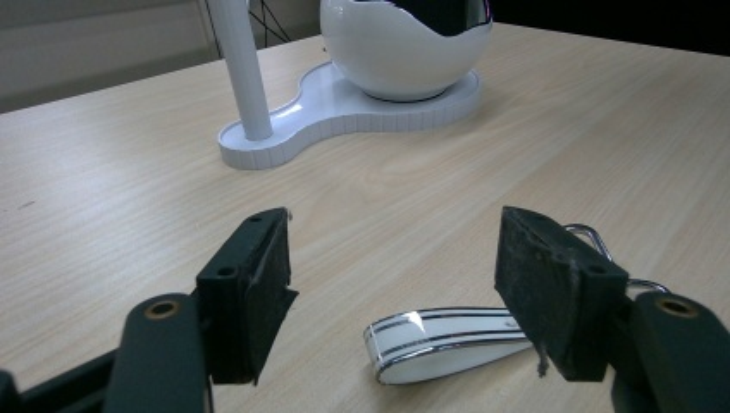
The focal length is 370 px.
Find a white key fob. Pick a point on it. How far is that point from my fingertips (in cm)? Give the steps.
Where the fingertips would meet: pixel (398, 228), depth ~ 11.2 cm
White key fob: pixel (446, 339), depth ~ 12.2 cm
Forward = object depth - fingertip depth = 12.2 - 11.2 = 1.0 cm
Right of the fingertips ~ 1.7 cm
Down from the fingertips ~ 3.7 cm
Straight-line distance = sqrt(forward**2 + right**2 + down**2) = sqrt(1.0**2 + 1.7**2 + 3.7**2) = 4.2 cm
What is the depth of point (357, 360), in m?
0.14
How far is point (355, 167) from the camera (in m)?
0.25
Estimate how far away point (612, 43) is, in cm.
47.5
